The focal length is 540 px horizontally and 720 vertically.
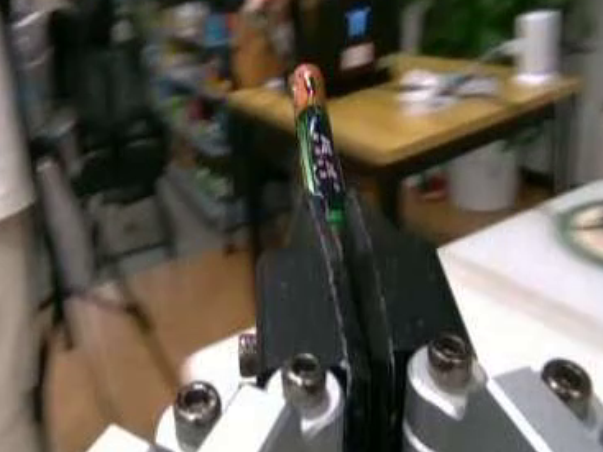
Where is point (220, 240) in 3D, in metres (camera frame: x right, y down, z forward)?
(-0.452, 0.061, 2.946)

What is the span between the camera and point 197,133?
126.48 inches

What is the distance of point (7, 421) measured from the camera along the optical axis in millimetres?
1140

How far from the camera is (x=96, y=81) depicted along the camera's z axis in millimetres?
3279

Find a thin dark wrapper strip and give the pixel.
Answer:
[317,165]

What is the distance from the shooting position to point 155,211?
3366 millimetres

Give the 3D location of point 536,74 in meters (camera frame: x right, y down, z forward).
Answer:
(0.730, -0.353, 1.687)

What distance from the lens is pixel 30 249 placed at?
1131mm

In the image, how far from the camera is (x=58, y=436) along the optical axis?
1.80 m

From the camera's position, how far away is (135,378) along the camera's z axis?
200.5 cm

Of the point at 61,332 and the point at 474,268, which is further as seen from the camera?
the point at 61,332

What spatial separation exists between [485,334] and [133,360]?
1.73 m

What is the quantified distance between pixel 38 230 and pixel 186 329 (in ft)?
3.79

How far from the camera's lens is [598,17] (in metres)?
2.69

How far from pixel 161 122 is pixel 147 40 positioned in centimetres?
95.5

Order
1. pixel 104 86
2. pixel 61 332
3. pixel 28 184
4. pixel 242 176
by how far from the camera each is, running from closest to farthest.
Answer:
pixel 28 184, pixel 61 332, pixel 242 176, pixel 104 86

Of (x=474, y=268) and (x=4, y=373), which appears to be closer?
(x=474, y=268)

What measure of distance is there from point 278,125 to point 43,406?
98.9 centimetres
